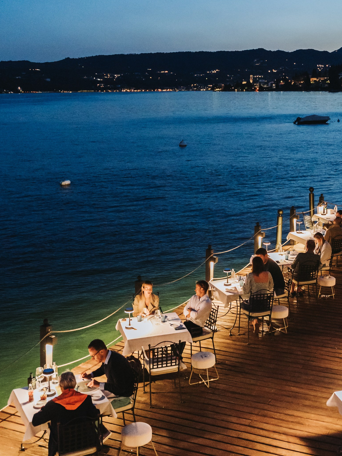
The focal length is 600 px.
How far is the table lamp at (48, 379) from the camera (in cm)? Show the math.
Edge pixels: (47, 367), (52, 396)
True span ~ 31.4 cm
Span in pixels = sqrt((52 - 47)**2 + (396 - 367)**2) = 29 px
Depth = focal length * true span / span in pixels = 600 * 31.4 / 29 = 649.7 cm
